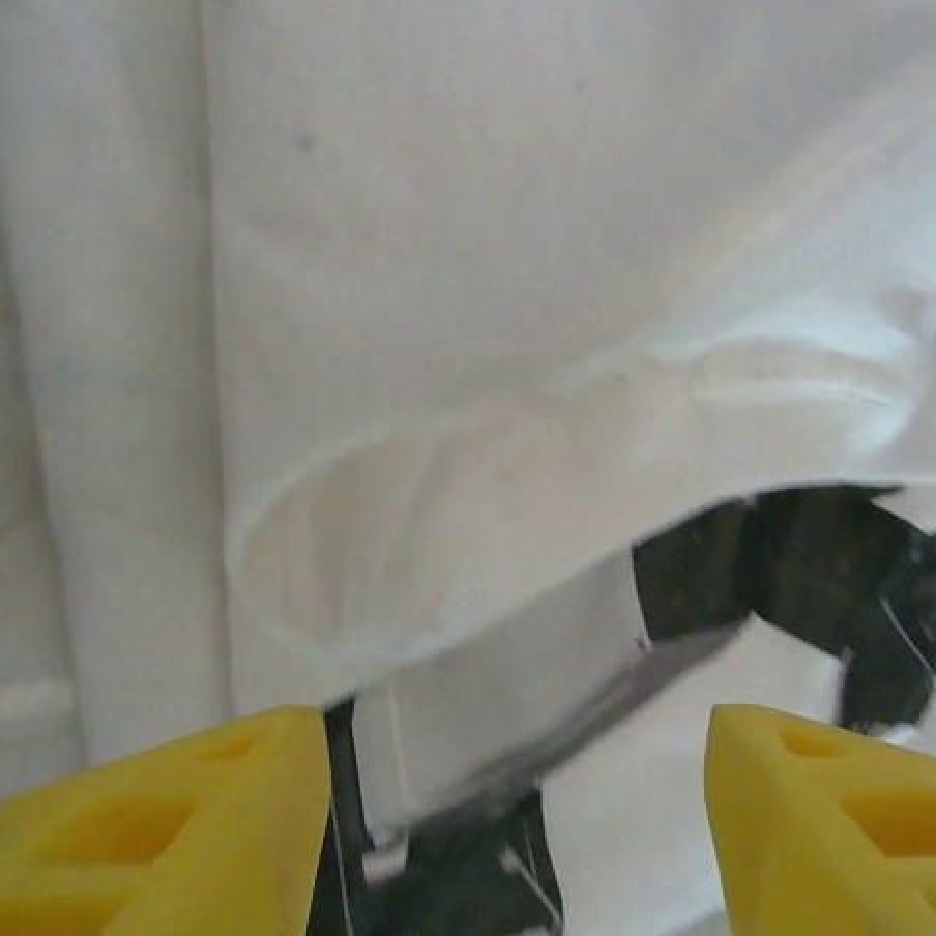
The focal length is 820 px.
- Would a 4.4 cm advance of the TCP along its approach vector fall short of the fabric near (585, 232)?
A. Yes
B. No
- A. Yes
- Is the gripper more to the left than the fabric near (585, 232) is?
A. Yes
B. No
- A. Yes
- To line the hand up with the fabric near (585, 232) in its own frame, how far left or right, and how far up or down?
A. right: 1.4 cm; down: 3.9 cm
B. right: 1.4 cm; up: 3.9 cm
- B. right: 1.4 cm; up: 3.9 cm
